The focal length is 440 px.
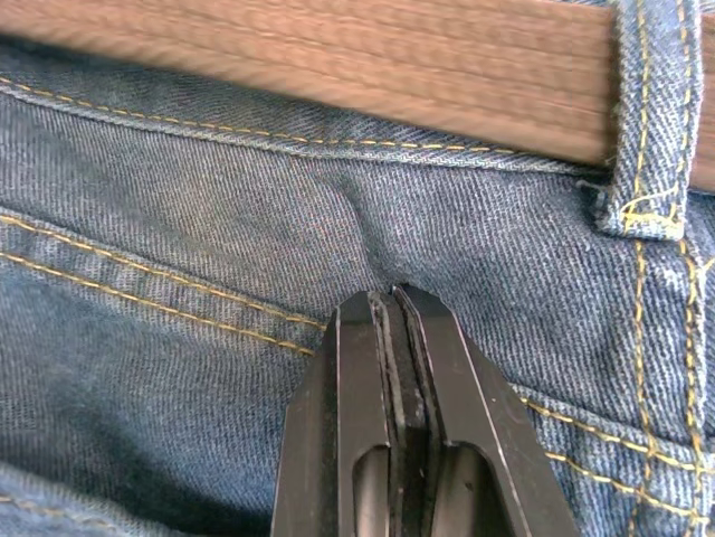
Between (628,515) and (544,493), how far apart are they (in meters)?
0.037

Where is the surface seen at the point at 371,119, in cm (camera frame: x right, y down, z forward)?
(0.3, -3.1, 9.4)

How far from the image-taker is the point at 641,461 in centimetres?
7.6

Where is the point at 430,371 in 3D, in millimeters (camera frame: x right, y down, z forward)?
(11, 16, 66)

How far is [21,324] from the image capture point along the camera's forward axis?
0.325 ft

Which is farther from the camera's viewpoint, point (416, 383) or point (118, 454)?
point (118, 454)

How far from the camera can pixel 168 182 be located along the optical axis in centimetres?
10.1

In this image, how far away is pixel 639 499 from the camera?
0.248ft

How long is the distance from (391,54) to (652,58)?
0.155 ft

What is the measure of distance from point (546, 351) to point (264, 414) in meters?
0.059

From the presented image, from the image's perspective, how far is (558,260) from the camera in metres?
0.083

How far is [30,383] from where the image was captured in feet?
0.321

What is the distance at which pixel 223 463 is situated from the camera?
9.4 cm

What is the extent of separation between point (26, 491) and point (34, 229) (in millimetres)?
55

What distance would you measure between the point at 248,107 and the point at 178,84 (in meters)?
0.018

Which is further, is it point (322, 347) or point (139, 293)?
point (139, 293)

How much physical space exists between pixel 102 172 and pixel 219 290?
40mm

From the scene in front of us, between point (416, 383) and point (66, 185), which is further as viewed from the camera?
point (66, 185)

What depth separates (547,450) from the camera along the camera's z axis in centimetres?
8.2

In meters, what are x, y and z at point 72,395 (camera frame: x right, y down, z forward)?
(-0.063, 0.030, 0.098)

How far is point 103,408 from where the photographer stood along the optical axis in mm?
97
